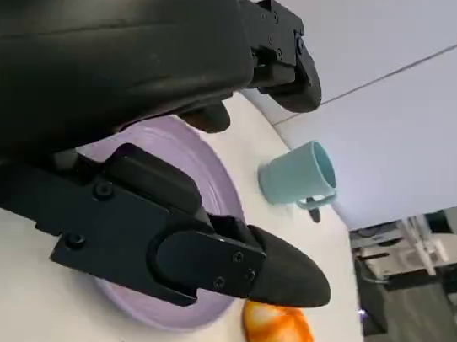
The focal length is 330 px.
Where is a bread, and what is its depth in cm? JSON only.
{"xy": [275, 339], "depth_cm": 33.7}
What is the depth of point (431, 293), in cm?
456.7
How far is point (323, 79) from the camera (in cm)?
54.9
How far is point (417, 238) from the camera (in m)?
1.566
